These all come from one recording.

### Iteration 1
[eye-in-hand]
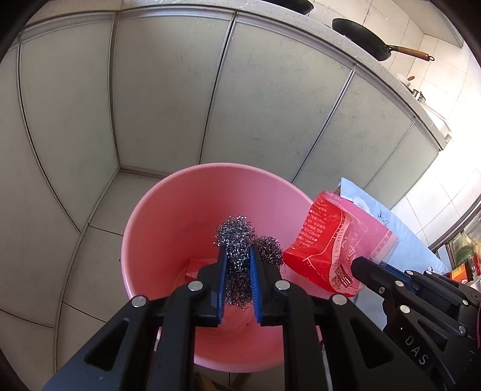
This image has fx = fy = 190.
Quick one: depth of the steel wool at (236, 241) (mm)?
118 mm, roughly.
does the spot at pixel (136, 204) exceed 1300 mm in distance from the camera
no
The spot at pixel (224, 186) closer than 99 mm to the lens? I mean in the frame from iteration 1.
no

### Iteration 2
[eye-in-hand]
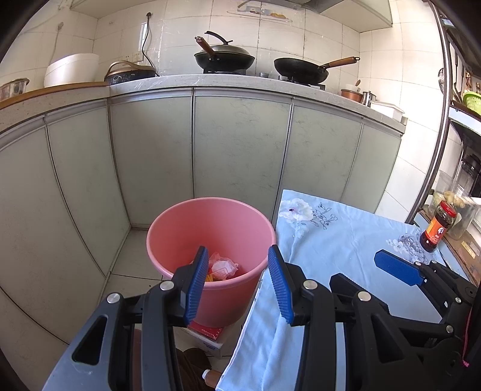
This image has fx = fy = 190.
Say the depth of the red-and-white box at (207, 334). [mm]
It's roughly 350 mm from the lens.
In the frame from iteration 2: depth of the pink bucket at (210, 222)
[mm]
It's roughly 424 mm from the lens.
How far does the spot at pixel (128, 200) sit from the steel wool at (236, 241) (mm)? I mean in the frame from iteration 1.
That's roughly 723 mm.
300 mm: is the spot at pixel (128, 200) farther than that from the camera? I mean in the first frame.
yes
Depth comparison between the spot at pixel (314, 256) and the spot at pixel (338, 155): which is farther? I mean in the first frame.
Farther: the spot at pixel (338, 155)
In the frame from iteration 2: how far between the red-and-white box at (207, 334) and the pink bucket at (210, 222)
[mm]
roughly 269 mm
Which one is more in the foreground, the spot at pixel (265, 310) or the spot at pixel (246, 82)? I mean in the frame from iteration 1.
The spot at pixel (265, 310).
